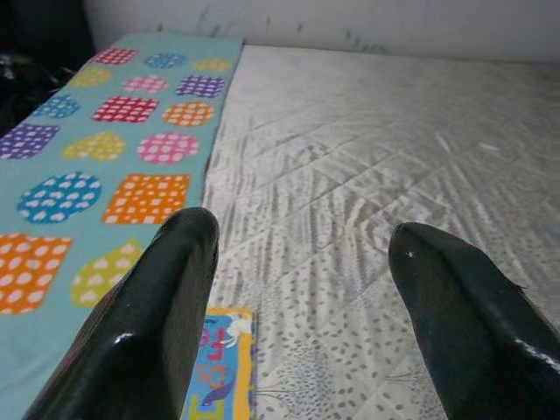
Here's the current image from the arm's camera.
- Which is farther out, the point at (x=306, y=187) or the point at (x=427, y=291)?
- the point at (x=306, y=187)
- Which of the point at (x=150, y=148) and the point at (x=310, y=276) is at the greater distance from the camera?
- the point at (x=150, y=148)
- Distance from camera to the point at (x=127, y=107): does it exceed 40 centimetres? Answer yes or no.
- yes
- What's the straight distance from the point at (x=320, y=216) over to the point at (x=427, y=291)? Say it as you would aloud.
- fifty-six centimetres
- Measure how far the point at (x=310, y=276) and the point at (x=288, y=242) are from each other. Say it as you would aloud.
- eight centimetres
